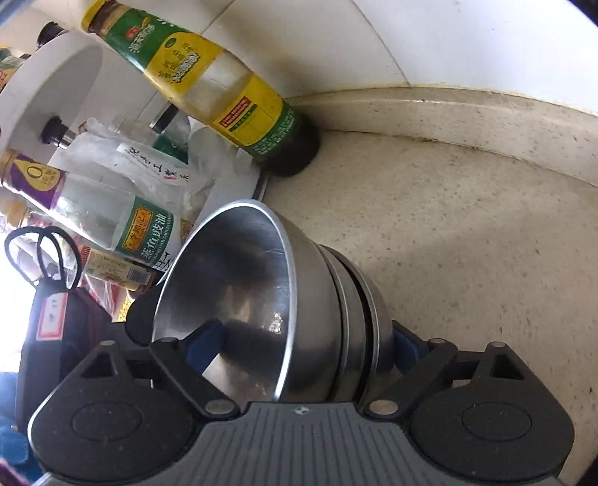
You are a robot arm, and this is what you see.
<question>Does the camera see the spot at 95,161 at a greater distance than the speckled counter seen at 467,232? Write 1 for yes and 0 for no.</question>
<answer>1</answer>
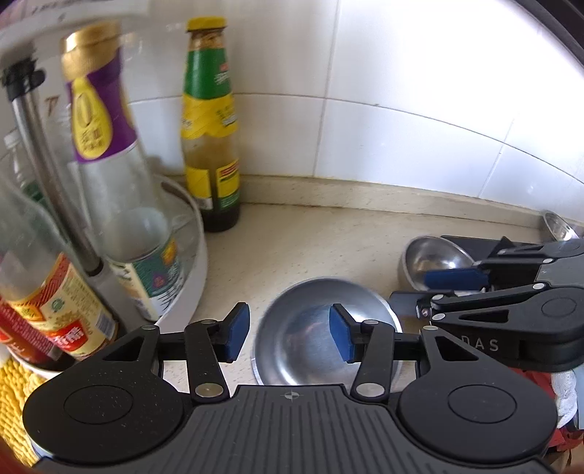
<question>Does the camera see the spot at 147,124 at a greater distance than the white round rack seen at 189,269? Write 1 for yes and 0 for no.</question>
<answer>1</answer>
